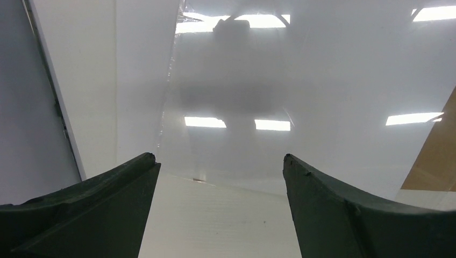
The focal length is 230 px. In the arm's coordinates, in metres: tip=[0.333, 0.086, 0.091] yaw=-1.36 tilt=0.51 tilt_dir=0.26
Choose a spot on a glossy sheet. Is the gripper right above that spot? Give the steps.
Glossy sheet: pixel (300, 81)
Spot straight below the gripper: (224, 118)
Gap right in the image ≈ 0.068 m
Gap up in the image ≈ 0.037 m
Image right, in the arm's axes = (cos(yaw), sin(yaw)) = (cos(-1.36), sin(-1.36)) = (0.209, -0.978)
Image up, in the arm's axes = (-sin(yaw), cos(yaw)) = (0.978, 0.209)
Move = gap right * image right + gap up * image up = 0.068 * (0.209, -0.978) + 0.037 * (0.978, 0.209) = (0.050, -0.059) m
Target = tip + move = (0.333, 0.086) + (0.050, -0.059) = (0.383, 0.027) m
Distance to move = sqrt(0.050^2 + (-0.059)^2) = 0.077 m
Lined up (within 0.02 m)? 0.077 >= 0.02, so no
